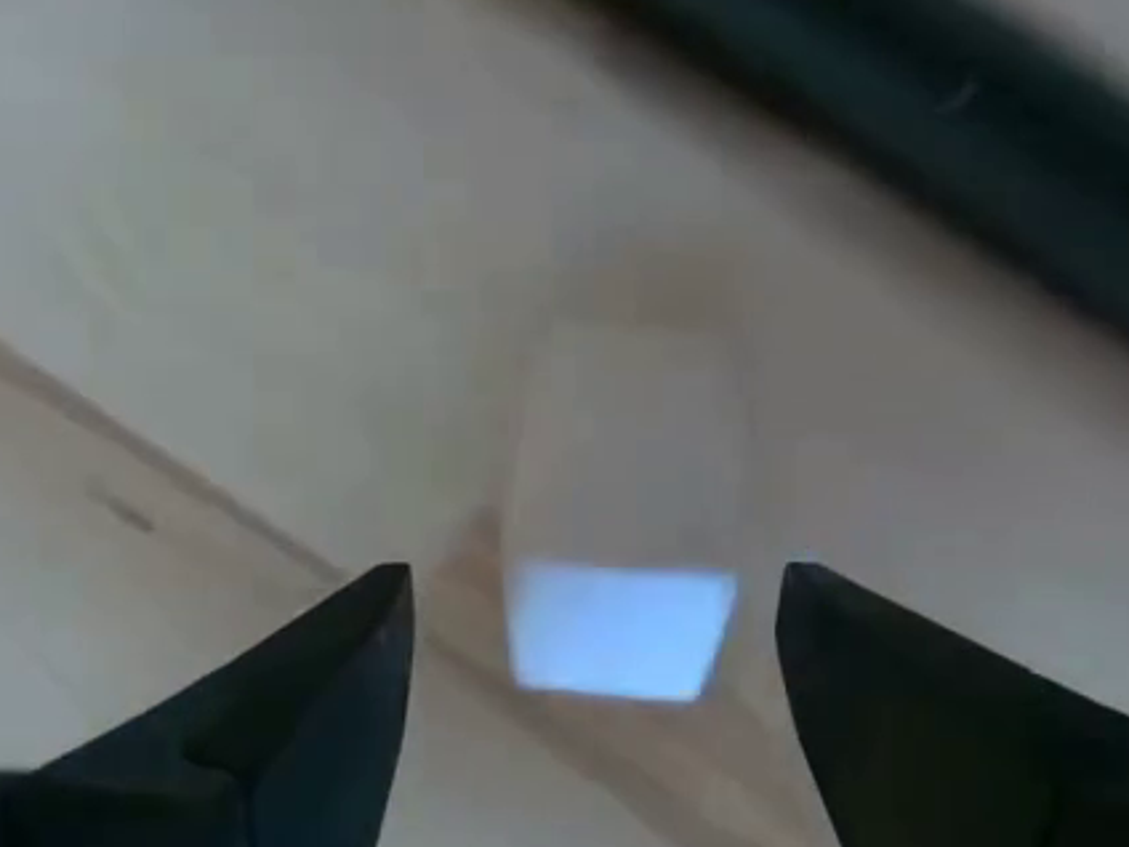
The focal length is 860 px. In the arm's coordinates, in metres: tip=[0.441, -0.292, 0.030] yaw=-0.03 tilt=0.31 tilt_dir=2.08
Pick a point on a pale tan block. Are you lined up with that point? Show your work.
Pale tan block: pixel (627, 536)
Where the gripper would land: (609, 575)
Gap right in the image ≈ 0.002 m
Gap up in the image ≈ 0.004 m
Image right, in the arm's axes = (cos(yaw), sin(yaw)) = (cos(-0.03), sin(-0.03)) = (1.000, -0.030)
Image up, in the arm's axes = (-sin(yaw), cos(yaw)) = (0.030, 1.000)
Move = gap right × image right + gap up × image up = 0.002 × (1.000, -0.030) + 0.004 × (0.030, 1.000) = (0.002, 0.004) m
New position = tip + move = (0.441, -0.292) + (0.002, 0.004) = (0.443, -0.288) m
Length of the move = √(0.002² + 0.004²) = 0.004 m
Lined up (within 0.02 m)? 0.004 < 0.02, so yes
